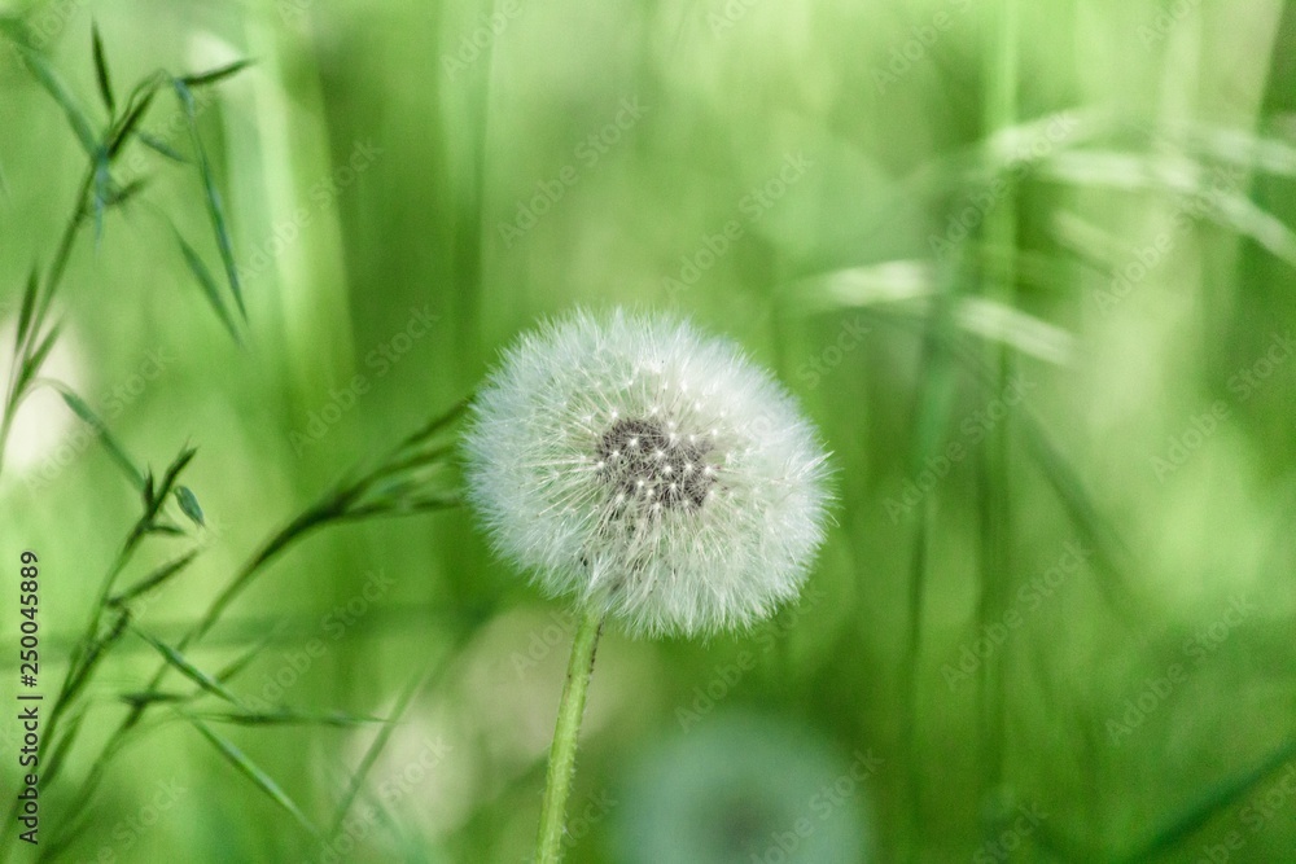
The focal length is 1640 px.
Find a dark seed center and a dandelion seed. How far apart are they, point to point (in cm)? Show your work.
Dark seed center: at (655, 464), depth ≈ 20.0 cm
Dandelion seed: at (649, 474), depth ≈ 20.0 cm
Gap in the image plane ≈ 0.1 cm
Depth gap = 20.0 - 20.0 = 0.0 cm
Straight-line distance = sqrt(gap in the image plane^2 + depth gap^2) = sqrt(0.1^2 + 0.0^2) = 0.1 cm
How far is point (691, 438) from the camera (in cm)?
20.2
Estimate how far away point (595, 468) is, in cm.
20.0
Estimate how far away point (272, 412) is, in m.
0.283
